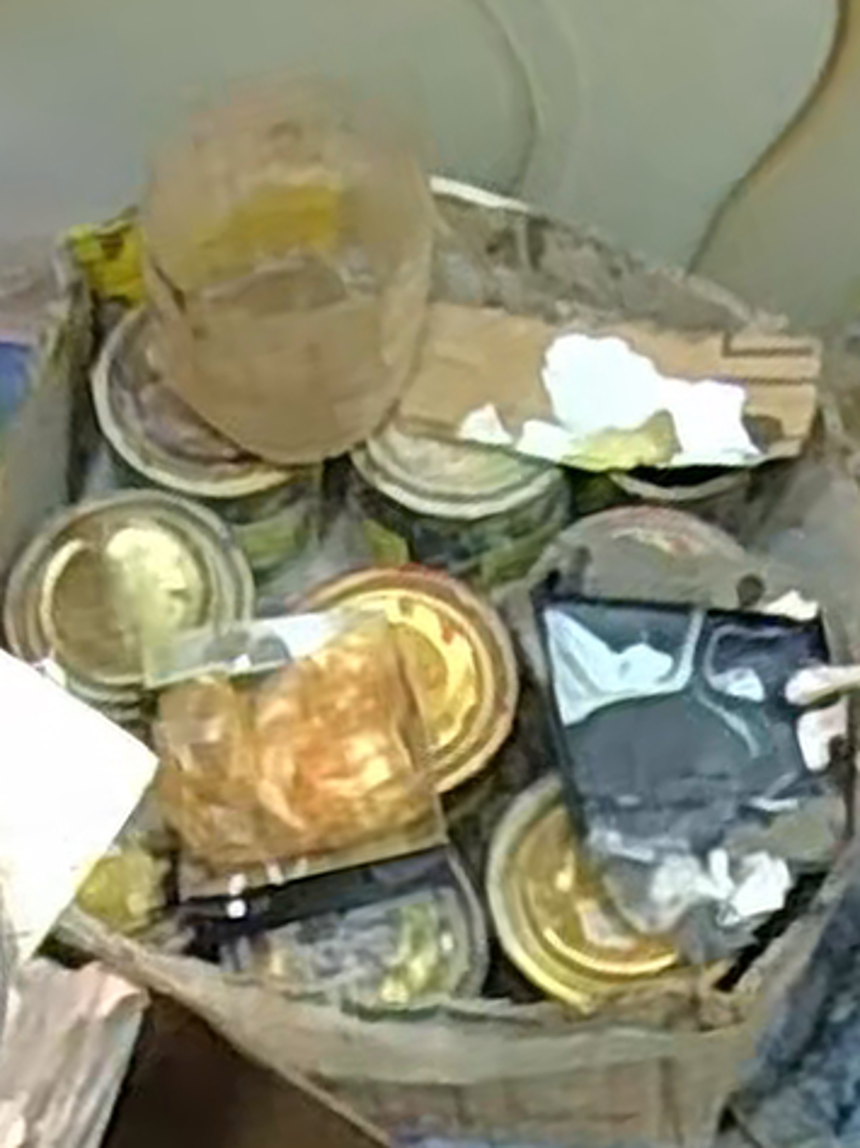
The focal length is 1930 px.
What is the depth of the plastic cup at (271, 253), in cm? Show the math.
Edges: (288, 85), (288, 465)
Physical size ≈ 10.6 cm
Apparent size = 465 - 85 = 380 px
Depth = focal length · physical size / apparent size = 1930 · 10.6 / 380 = 53.8 cm
